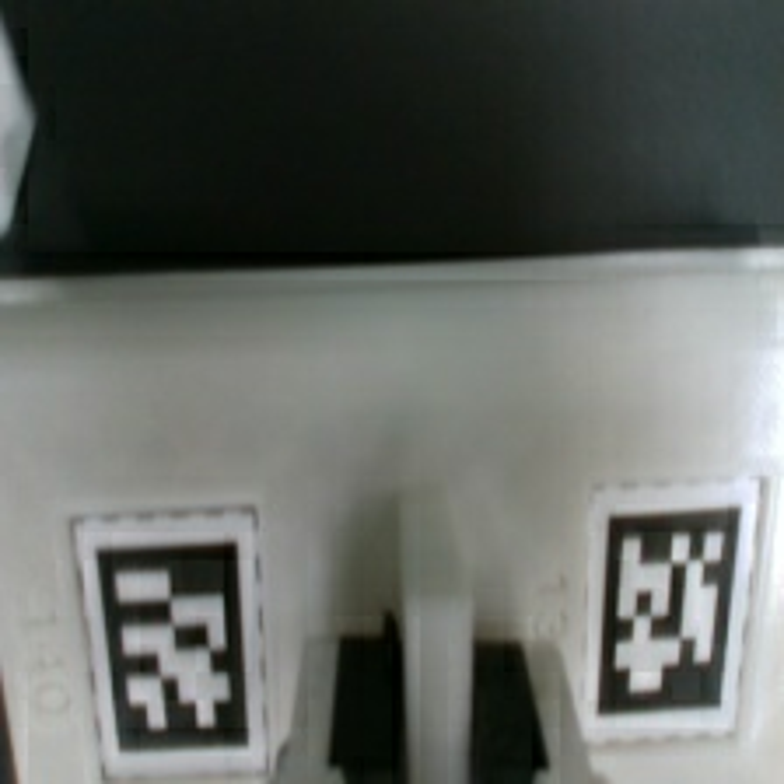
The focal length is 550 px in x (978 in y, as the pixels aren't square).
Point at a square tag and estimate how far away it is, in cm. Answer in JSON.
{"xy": [173, 607], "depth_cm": 8.2}
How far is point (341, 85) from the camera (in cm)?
9.6
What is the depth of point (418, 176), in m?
0.100
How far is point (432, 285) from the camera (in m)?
0.076
